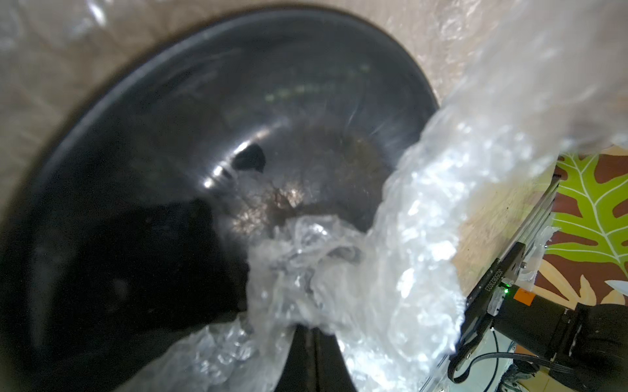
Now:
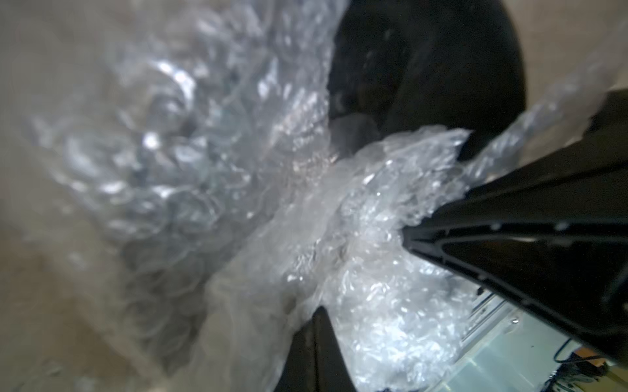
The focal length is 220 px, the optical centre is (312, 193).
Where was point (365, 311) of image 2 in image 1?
out of view
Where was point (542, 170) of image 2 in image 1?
moved
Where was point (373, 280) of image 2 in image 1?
out of view
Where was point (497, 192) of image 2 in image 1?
moved
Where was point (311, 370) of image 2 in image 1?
on the gripper
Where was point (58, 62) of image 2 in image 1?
out of view
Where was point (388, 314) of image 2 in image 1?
out of view
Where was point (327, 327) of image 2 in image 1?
moved
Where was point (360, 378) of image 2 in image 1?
out of view
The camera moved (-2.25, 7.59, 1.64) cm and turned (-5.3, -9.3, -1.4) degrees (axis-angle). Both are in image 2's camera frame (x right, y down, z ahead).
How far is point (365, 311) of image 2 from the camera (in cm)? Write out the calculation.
Same point in image 1: out of view, so can't triangulate
Depth by eye ≈ 10.0 cm
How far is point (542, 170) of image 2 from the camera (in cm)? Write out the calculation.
Same point in image 1: it moved, so can't triangulate
Depth by eye ≈ 7.7 cm
